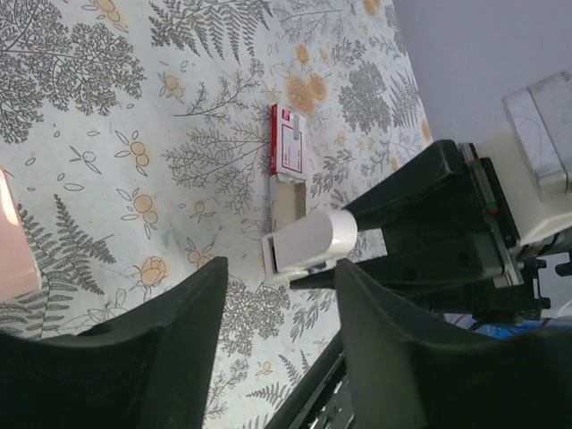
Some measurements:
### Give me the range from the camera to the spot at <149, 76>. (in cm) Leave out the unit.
24.0

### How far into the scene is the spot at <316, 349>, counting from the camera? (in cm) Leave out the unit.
33.2

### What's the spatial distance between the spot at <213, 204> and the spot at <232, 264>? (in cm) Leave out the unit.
5.0

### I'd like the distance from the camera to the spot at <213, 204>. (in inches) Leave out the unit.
10.5

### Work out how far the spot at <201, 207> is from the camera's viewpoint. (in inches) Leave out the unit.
10.1

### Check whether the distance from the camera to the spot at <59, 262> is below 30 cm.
yes

